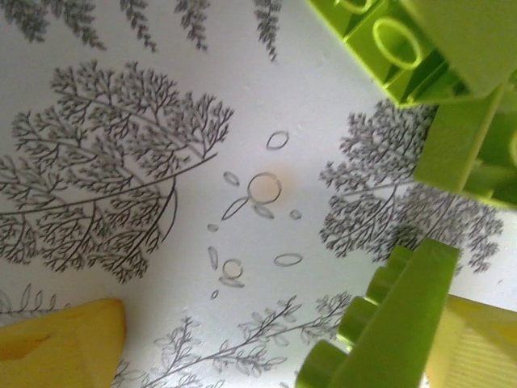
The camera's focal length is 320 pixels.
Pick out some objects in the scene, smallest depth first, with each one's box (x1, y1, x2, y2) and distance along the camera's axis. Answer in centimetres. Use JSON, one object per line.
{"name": "green toy building block", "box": [309, 0, 517, 106], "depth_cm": 6.4}
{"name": "green toy building block", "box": [414, 75, 517, 209], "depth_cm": 7.2}

